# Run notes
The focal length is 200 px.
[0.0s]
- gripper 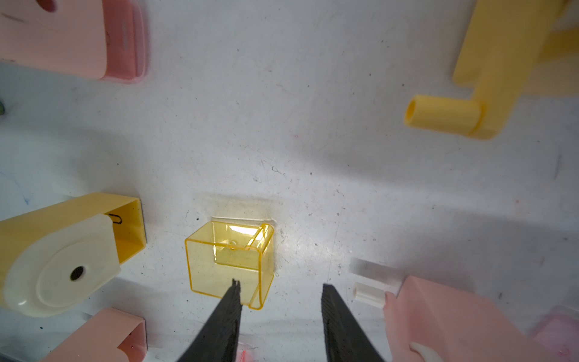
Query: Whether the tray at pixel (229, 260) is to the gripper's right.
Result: No
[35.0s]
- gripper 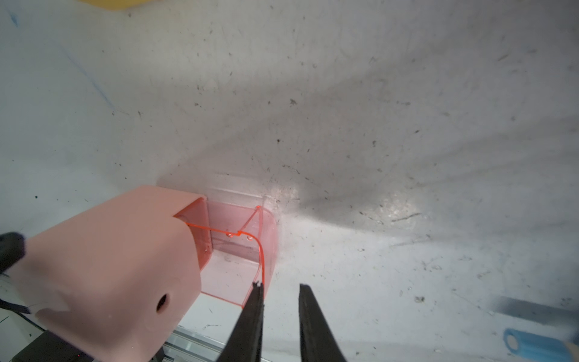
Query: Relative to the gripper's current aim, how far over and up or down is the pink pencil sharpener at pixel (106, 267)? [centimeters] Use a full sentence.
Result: Pointing the fingers straight at the pink pencil sharpener at pixel (106, 267) calls for a shift of 7.4 cm left and 2.0 cm up.
